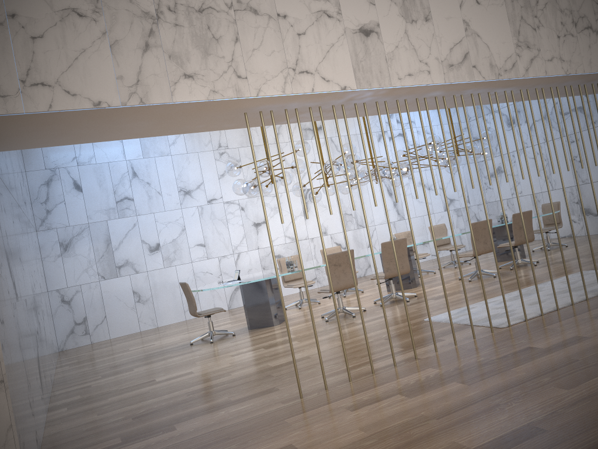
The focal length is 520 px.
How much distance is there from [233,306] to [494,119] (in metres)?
8.08

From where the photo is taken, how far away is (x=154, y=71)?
3.85 metres

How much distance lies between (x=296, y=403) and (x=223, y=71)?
107 inches

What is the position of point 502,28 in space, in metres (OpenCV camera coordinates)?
(2.10, -2.02, 5.35)

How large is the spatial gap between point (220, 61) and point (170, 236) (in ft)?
26.5

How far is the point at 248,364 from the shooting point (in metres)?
5.99

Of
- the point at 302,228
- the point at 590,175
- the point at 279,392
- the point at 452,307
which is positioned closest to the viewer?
the point at 279,392

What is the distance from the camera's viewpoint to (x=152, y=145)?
11.7 m

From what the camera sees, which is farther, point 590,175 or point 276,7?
point 590,175

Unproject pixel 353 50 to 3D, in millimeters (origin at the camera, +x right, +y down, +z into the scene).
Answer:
(477, -1536, 4578)

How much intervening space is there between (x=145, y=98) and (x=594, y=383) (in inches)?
145

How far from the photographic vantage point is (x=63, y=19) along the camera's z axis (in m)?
3.63

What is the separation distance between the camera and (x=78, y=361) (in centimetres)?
877

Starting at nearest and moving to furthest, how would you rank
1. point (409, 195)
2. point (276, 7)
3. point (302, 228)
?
1. point (276, 7)
2. point (302, 228)
3. point (409, 195)

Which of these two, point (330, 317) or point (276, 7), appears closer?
point (276, 7)

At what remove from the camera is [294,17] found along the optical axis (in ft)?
14.4

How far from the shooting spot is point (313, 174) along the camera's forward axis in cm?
1329

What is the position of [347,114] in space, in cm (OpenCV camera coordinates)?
(52, -116, 550)

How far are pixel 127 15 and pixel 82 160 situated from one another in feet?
26.4

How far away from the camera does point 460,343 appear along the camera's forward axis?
5.07 meters

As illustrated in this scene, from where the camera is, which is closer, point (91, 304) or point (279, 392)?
point (279, 392)

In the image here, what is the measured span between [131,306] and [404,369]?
8.05 m

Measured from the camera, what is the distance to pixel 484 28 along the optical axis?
17.2 feet
